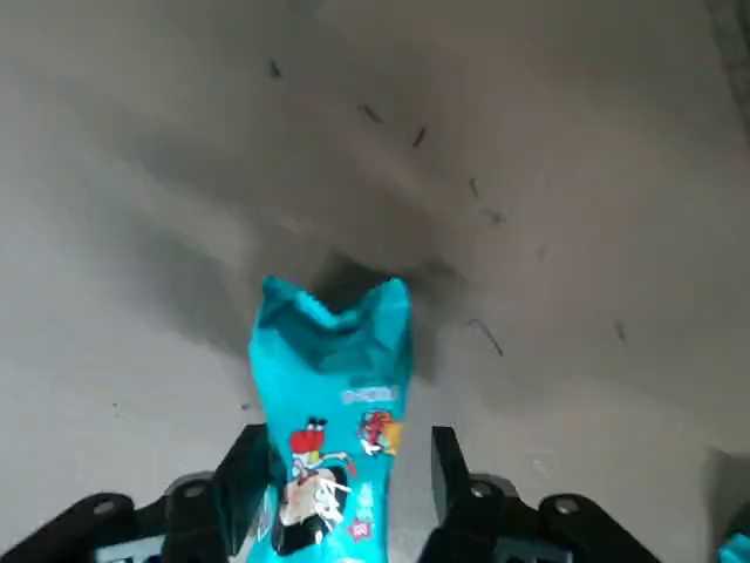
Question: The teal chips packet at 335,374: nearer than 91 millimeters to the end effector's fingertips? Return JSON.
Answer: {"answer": true}

